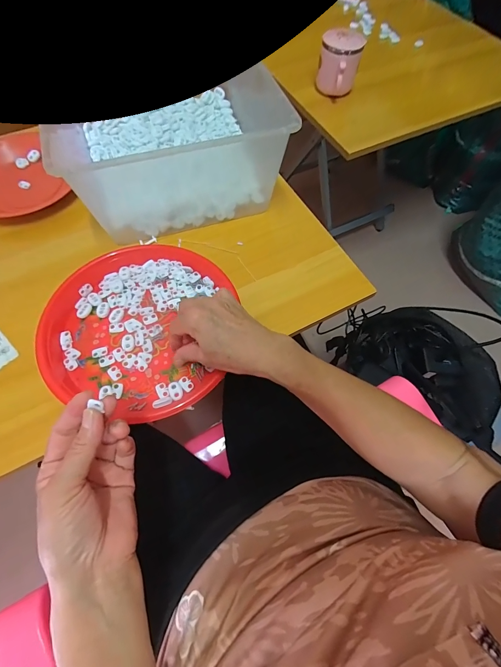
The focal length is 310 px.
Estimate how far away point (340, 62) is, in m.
0.565
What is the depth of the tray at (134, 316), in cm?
39.4
